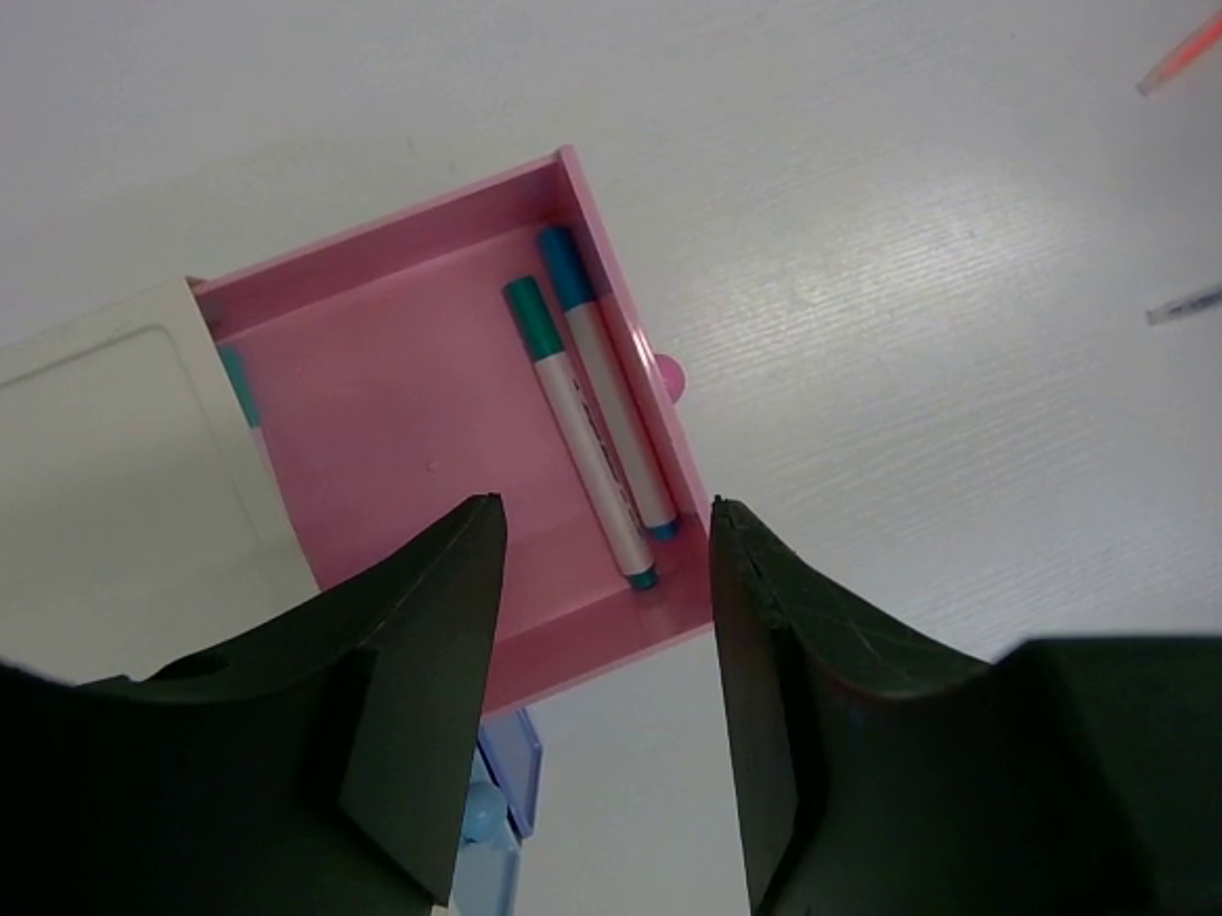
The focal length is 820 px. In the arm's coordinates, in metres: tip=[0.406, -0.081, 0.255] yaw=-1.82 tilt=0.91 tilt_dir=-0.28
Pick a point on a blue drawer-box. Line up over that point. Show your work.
Blue drawer-box: pixel (508, 759)
Going straight down, the gripper lands at: (604, 479)
Gap right in the image ≈ -0.040 m
Gap up in the image ≈ -0.117 m
Image right, in the arm's axes = (cos(yaw), sin(yaw)) = (cos(-1.82), sin(-1.82)) = (-0.247, -0.969)
Image up, in the arm's axes = (-sin(yaw), cos(yaw)) = (0.969, -0.247)
Move = gap right · image right + gap up · image up = -0.040 · (-0.247, -0.969) + (-0.117) · (0.969, -0.247) = (-0.103, 0.068) m
New position = tip + move = (0.406, -0.081) + (-0.103, 0.068) = (0.303, -0.013) m
Distance to move = √((-0.103)² + 0.068²) = 0.123 m
Lined up before moving (within 0.02 m)? 0.123 ≥ 0.02, so no
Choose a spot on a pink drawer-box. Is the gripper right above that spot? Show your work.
Pink drawer-box: pixel (422, 393)
Going straight down, the gripper lands at: (604, 479)
Gap right in the image ≈ -0.066 m
Gap up in the image ≈ 0.032 m
Image right, in the arm's axes = (cos(yaw), sin(yaw)) = (cos(-1.82), sin(-1.82)) = (-0.247, -0.969)
Image up, in the arm's axes = (-sin(yaw), cos(yaw)) = (0.969, -0.247)
Move = gap right · image right + gap up · image up = -0.066 · (-0.247, -0.969) + 0.032 · (0.969, -0.247) = (0.047, 0.056) m
New position = tip + move = (0.406, -0.081) + (0.047, 0.056) = (0.453, -0.025) m
Distance to move = √(0.047² + 0.056²) = 0.073 m
Lined up (within 0.02 m)? 0.073 ≥ 0.02, so no
